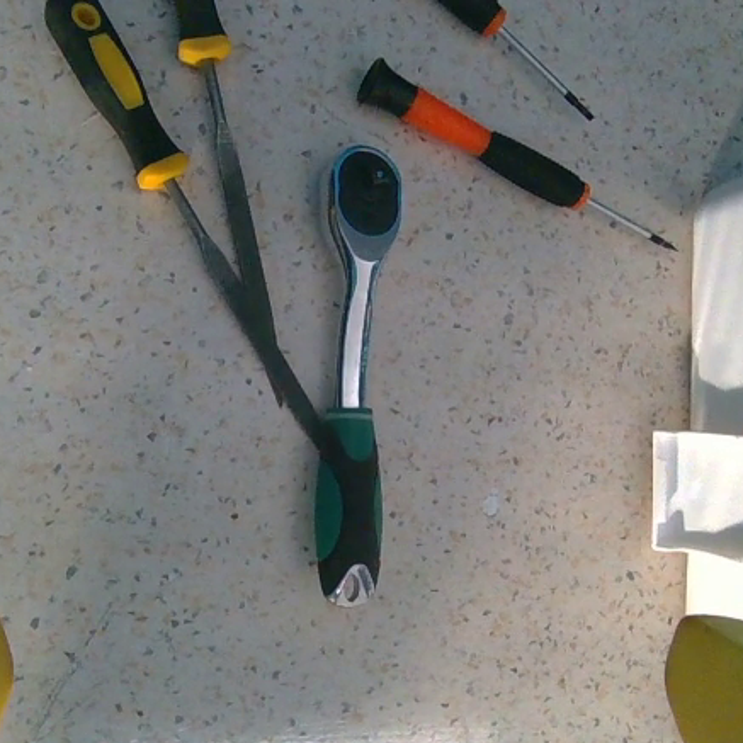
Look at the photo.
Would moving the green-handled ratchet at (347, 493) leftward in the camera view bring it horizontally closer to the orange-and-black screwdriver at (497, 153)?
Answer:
no
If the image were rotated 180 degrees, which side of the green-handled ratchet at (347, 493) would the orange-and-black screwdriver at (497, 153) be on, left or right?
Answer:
left
